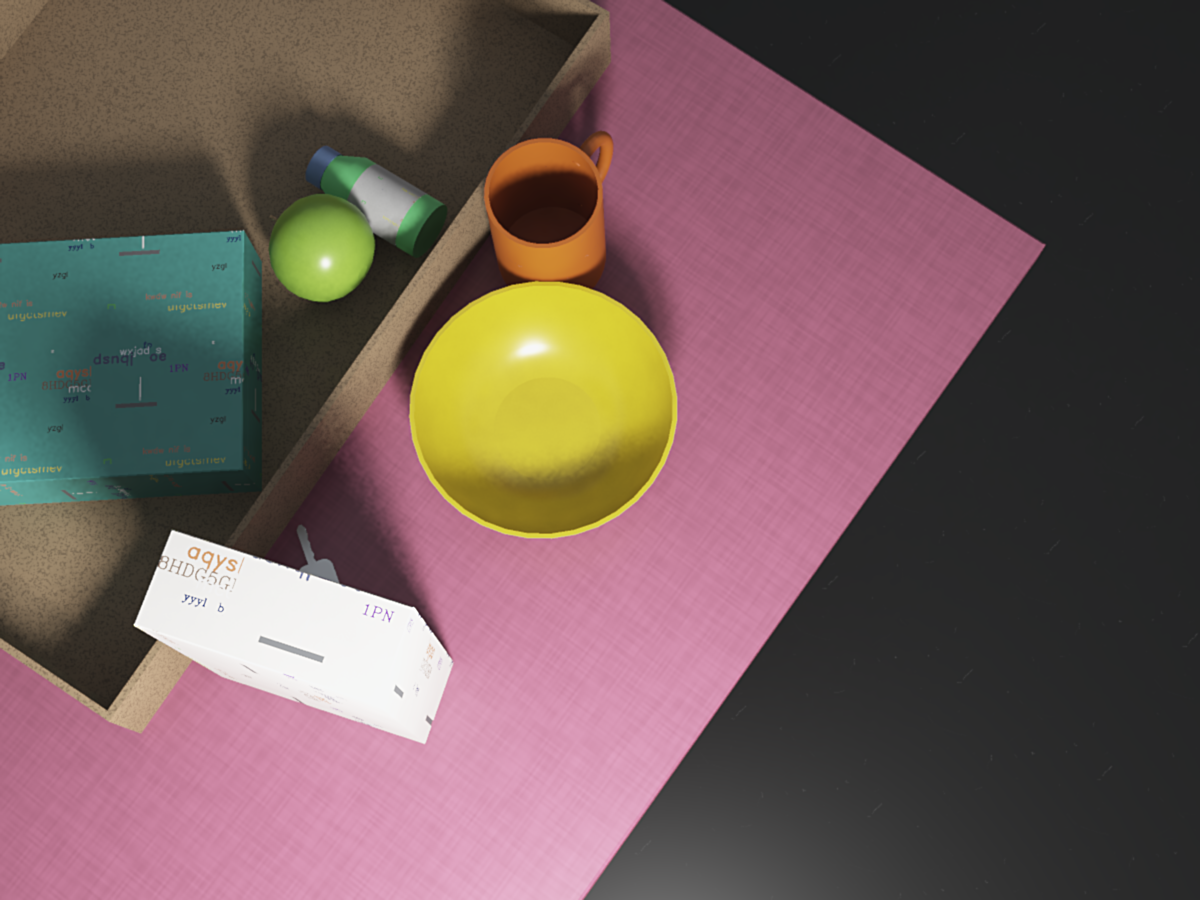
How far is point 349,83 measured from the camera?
1.316 metres

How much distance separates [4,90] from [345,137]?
0.265 meters

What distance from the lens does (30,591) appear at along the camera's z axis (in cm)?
121.9

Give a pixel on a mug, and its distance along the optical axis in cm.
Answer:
[549, 210], 128.4 cm

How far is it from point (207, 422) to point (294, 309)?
0.421 ft

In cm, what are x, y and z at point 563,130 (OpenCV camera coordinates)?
(-2.7, -24.0, 130.5)

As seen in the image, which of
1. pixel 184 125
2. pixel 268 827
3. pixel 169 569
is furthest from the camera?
pixel 184 125

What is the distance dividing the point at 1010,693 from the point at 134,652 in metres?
1.186

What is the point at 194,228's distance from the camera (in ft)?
4.225

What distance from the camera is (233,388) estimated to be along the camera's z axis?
1.189 m

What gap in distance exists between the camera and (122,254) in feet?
3.991

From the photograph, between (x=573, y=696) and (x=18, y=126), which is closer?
(x=573, y=696)

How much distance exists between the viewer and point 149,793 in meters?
1.184

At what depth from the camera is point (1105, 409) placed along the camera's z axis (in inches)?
84.59

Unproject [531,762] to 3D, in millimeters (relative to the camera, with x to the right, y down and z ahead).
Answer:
(-47, 213, 1183)

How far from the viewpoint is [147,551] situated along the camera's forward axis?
122.5 centimetres

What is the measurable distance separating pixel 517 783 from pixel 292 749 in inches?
6.15

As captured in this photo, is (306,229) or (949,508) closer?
(306,229)

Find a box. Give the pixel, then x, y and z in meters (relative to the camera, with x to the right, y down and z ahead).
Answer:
(297, 635), at (-0.172, 0.105, 0.988)
